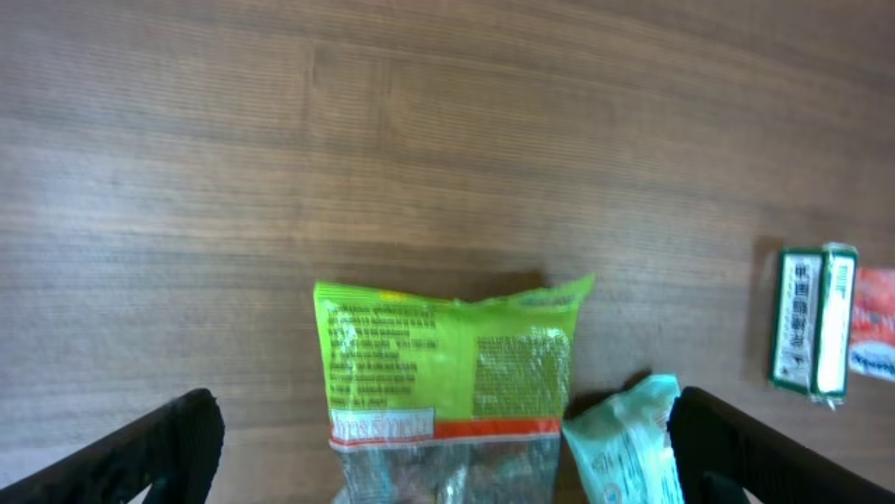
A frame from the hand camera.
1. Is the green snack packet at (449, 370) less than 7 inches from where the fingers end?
yes
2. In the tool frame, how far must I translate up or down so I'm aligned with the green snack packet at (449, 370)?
down by 2.7 inches
